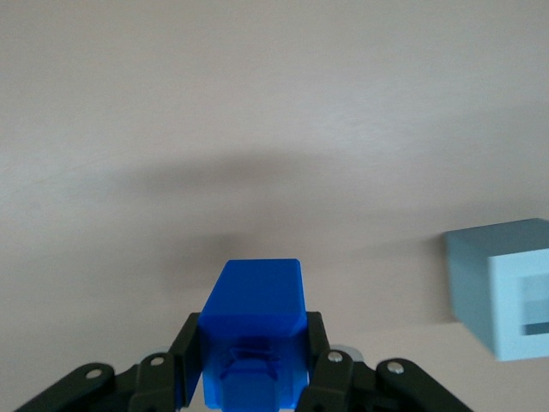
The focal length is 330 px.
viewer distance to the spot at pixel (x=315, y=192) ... 32.9 cm
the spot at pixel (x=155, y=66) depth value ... 31.4 cm
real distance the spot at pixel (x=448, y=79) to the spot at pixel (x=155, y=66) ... 27.6 cm
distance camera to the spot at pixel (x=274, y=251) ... 34.1 cm
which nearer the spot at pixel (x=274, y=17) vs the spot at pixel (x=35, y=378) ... the spot at pixel (x=274, y=17)
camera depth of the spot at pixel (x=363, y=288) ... 34.4 cm
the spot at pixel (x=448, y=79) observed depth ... 30.6 cm
